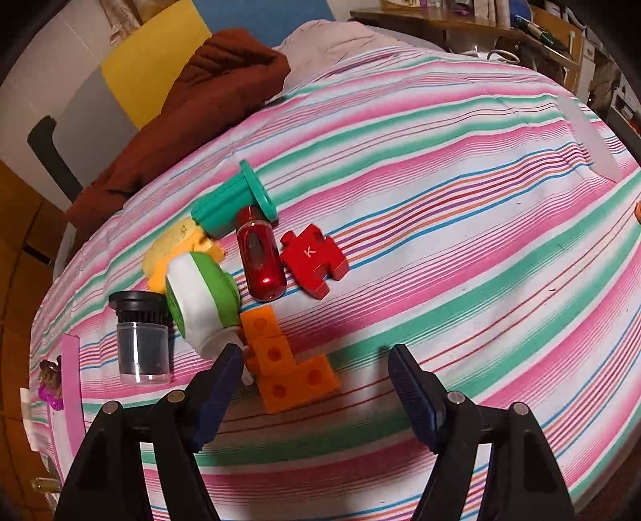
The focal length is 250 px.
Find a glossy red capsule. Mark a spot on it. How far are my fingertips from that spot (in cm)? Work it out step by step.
Where the fingertips would meet: pixel (317, 347), depth ≈ 12.9 cm
Glossy red capsule: pixel (261, 261), depth ≈ 15.0 cm
Forward = object depth - fingertip depth = 15.0 - 12.9 = 2.1 cm
Right of the fingertips ≈ -3.5 cm
Down from the fingertips ≈ -4.8 cm
Total distance = √(forward² + right² + down²) = √(2.1² + (-3.5)² + (-4.8)²) = 6.3 cm
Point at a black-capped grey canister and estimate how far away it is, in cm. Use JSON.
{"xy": [142, 341], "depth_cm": 13.3}
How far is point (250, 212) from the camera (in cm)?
16.8
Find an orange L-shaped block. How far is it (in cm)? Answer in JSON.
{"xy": [289, 368], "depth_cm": 12.0}
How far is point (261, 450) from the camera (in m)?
0.12
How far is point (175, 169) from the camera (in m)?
0.27
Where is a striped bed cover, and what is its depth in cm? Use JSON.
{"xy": [440, 240], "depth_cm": 14.3}
